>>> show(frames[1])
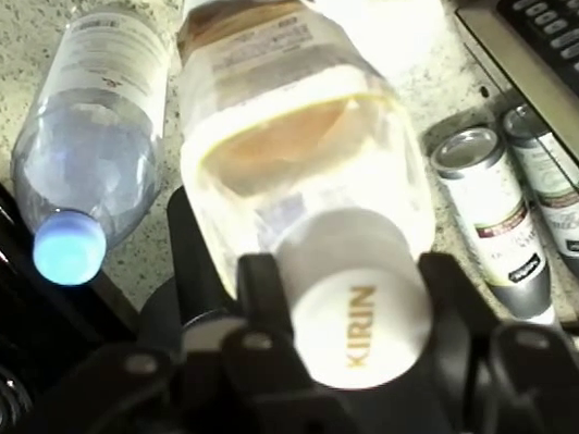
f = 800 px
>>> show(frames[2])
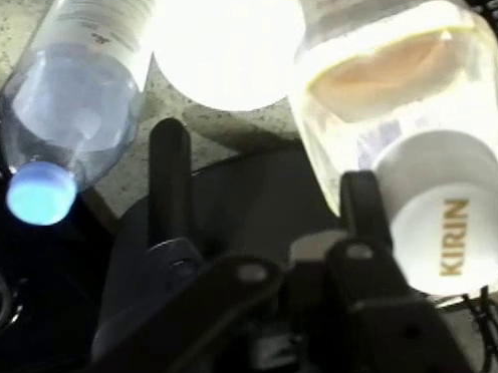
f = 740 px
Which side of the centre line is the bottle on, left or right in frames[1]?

left

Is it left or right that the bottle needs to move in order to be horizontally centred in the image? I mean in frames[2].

left

